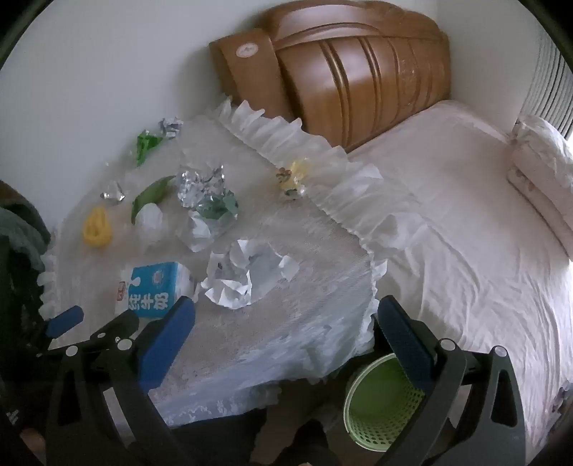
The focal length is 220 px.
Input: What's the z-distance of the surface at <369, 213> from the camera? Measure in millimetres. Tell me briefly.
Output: Seen from the camera, the surface at <369, 213> lies at a depth of 254 mm.
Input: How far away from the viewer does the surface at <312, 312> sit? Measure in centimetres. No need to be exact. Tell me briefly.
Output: In camera coordinates, the surface at <312, 312> has a depth of 22 cm.
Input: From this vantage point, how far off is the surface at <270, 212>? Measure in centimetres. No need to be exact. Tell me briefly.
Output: From the viewpoint of this photo, the surface at <270, 212> is 29 cm away.
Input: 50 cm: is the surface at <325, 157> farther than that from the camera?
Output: no
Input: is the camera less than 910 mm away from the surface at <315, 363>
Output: yes
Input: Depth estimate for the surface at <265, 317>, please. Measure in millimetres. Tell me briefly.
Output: The z-distance from the camera to the surface at <265, 317> is 219 mm.
